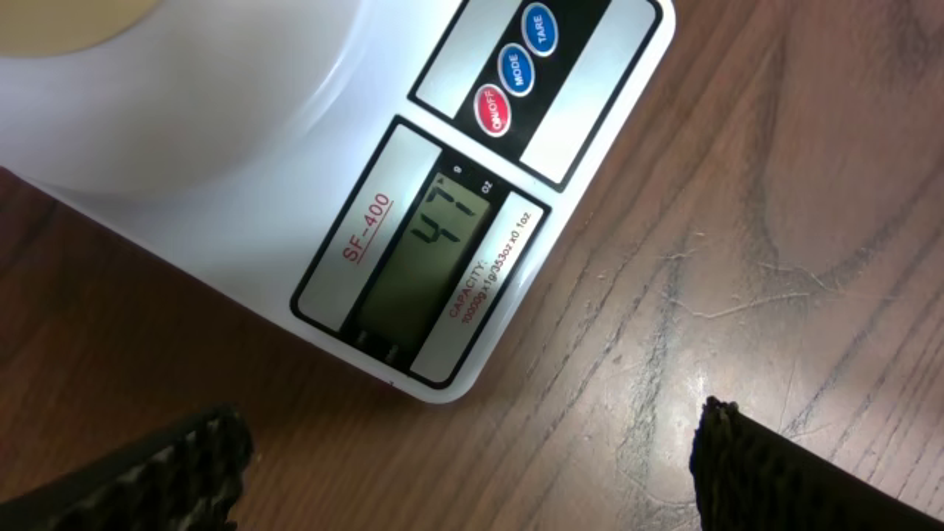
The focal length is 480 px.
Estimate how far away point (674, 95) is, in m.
0.17
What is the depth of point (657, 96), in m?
0.17
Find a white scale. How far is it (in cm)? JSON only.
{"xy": [375, 230], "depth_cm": 14.5}
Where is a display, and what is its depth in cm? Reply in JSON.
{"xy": [401, 307], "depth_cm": 14.8}
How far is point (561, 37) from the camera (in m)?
0.15
